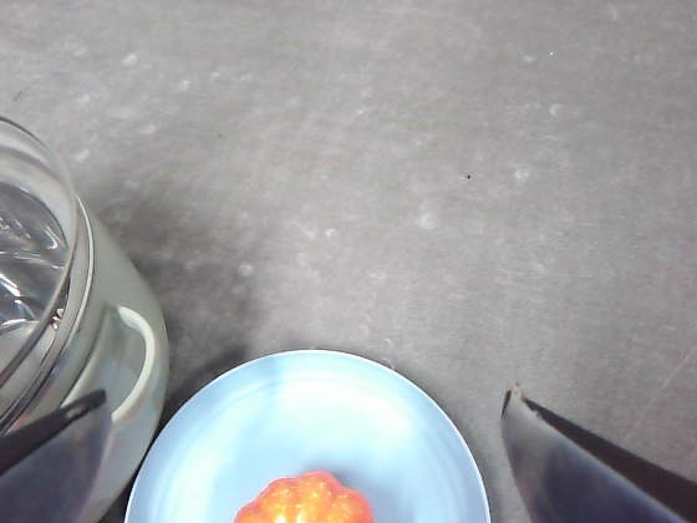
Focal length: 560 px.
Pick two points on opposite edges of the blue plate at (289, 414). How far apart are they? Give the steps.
Actual size ≈ 19.4 cm
Opposite edges: (140, 474), (478, 474)
Size in pixels = 478 - 140 = 338 px
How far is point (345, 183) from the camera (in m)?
0.46
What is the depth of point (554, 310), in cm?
38.2
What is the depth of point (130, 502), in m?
0.32
